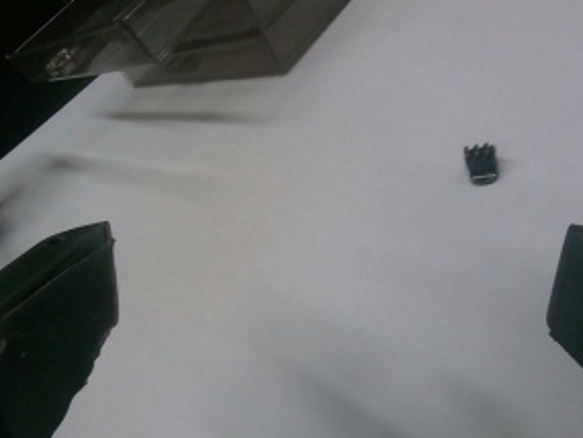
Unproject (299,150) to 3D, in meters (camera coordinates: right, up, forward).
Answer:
(0.005, 0.039, 0.253)

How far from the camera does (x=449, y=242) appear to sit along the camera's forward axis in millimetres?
166

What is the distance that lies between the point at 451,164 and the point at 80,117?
44.4 centimetres

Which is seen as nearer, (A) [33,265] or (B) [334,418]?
(A) [33,265]

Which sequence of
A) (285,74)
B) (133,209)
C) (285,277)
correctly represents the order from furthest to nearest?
(285,74) > (133,209) > (285,277)

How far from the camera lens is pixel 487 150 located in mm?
175

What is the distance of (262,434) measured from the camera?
0.148 meters

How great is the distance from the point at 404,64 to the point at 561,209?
0.144 m

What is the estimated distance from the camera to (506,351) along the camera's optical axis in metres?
0.132

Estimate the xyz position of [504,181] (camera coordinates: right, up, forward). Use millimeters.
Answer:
(83, 15, 174)

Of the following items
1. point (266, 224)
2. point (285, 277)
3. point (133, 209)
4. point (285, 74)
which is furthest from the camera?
point (285, 74)

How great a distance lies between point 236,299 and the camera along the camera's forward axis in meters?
0.197

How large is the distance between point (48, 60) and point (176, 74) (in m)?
0.107

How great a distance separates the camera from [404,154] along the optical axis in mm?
211

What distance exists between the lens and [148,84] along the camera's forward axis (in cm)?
45.4

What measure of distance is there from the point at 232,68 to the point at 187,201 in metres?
0.137

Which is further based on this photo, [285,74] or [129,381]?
[285,74]

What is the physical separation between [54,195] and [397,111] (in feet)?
0.975

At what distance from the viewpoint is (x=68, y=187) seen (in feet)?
1.222

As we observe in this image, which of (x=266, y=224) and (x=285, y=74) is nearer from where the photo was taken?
(x=266, y=224)

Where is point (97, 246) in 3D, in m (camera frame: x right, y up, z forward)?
(-0.036, -0.005, 0.081)

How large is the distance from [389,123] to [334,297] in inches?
4.16

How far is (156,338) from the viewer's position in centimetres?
20.2
